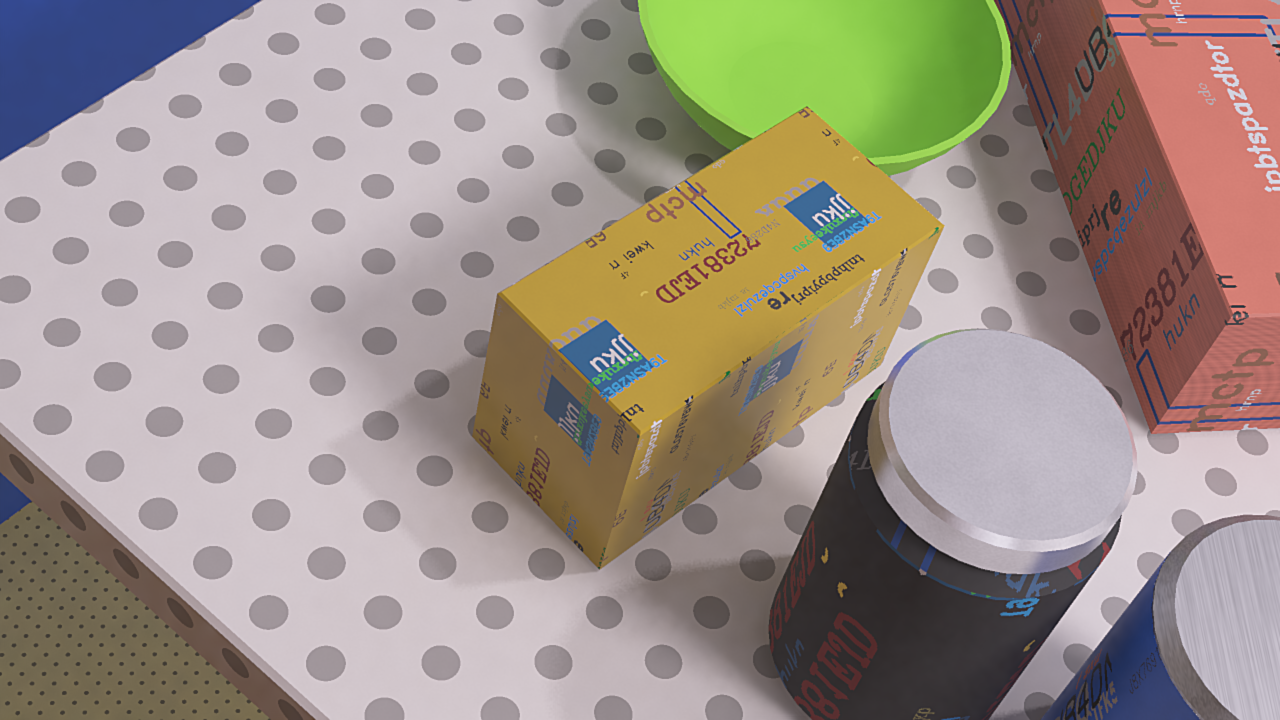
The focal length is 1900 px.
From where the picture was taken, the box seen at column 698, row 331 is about 54 centimeters away.
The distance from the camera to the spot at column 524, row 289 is 54 centimeters.
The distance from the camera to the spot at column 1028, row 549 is 46 centimeters.
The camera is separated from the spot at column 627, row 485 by 54 centimeters.
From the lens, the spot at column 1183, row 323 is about 62 centimeters away.
